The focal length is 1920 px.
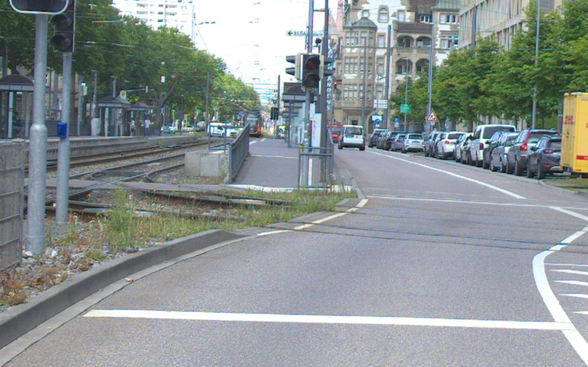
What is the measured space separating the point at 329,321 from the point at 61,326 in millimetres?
1955

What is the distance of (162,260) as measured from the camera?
18498 millimetres

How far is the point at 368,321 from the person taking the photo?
46.7ft

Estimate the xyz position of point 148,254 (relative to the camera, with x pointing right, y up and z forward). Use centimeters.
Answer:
(-139, -67, 1846)

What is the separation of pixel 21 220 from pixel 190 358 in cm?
406

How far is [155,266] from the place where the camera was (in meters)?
18.2

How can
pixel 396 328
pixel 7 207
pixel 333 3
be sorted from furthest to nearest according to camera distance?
pixel 333 3 → pixel 7 207 → pixel 396 328

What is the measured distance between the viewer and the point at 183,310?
48.0 ft

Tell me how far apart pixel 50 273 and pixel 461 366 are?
560 centimetres

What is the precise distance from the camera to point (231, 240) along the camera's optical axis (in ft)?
72.5

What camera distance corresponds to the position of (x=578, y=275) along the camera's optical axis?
19.3 metres

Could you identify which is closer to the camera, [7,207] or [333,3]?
[7,207]

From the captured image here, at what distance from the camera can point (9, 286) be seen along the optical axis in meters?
14.5

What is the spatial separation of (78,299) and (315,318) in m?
1.81

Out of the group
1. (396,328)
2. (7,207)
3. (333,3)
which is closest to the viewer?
(396,328)

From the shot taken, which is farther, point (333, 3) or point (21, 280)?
point (333, 3)

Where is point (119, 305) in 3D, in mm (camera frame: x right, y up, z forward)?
(-1366, -950, 15137)

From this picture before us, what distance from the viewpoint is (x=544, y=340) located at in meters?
13.3

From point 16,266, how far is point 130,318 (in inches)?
68.4

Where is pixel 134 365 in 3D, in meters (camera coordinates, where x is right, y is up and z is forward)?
(-0.96, -1.08, 11.53)

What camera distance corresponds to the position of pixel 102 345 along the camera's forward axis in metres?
12.5

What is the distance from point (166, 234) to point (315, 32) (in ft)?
84.4
